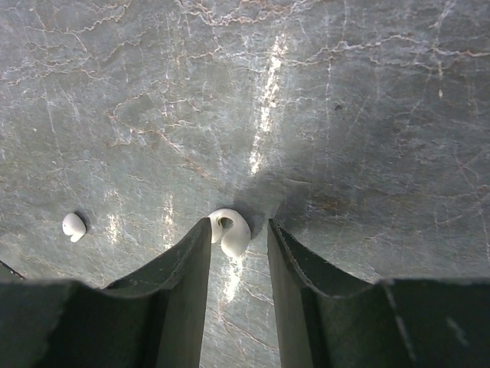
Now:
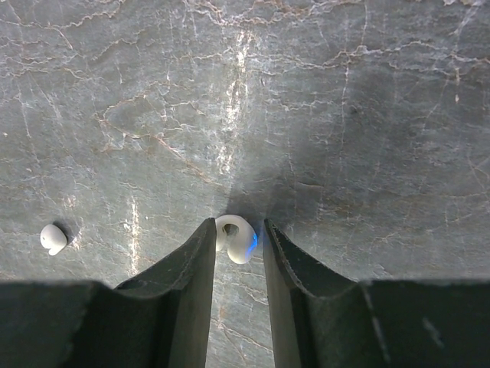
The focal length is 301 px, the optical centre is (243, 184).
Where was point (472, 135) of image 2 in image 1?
[458, 131]
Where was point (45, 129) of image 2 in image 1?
[66, 125]
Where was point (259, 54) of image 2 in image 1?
[247, 52]
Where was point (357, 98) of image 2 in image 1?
[340, 94]
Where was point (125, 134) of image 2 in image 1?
[132, 130]
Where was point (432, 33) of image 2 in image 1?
[411, 26]
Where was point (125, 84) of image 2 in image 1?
[130, 83]
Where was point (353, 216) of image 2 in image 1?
[341, 214]
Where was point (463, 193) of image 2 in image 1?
[452, 193]
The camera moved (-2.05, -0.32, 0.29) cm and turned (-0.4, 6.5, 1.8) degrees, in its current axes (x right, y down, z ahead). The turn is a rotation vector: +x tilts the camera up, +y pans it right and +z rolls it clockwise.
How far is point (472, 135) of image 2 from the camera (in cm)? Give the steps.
Match in image 1: (458, 131)
Lens distortion: small
Corrected for the turn = (458, 131) rotated by (0.4, -6.5, -1.8) degrees = (409, 127)
Shift in x = 409 - 472 = -63 px
Pixels from centre = 409 - 243 = 166 px
Depth = (focal length * move right - pixels from centre * move ahead) / shift = (301 * (-2.05) - 166 * 0.29) / (-63) = (-617.05 - 48.14) / (-63) = -665.19 / (-63) = 10.6 cm
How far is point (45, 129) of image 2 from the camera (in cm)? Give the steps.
Match in image 1: (66, 125)
Lens distortion: small
Corrected for the turn = (66, 125) rotated by (0.4, -6.5, -1.8) degrees = (14, 125)
Shift in x = 14 - 45 = -31 px
Pixels from centre = 14 - 243 = -229 px
Depth = (focal length * move right - pixels from centre * move ahead) / shift = (301 * (-2.05) - (-229) * 0.29) / (-31) = (-617.05 - (-66.41)) / (-31) = -550.64 / (-31) = 17.8 cm
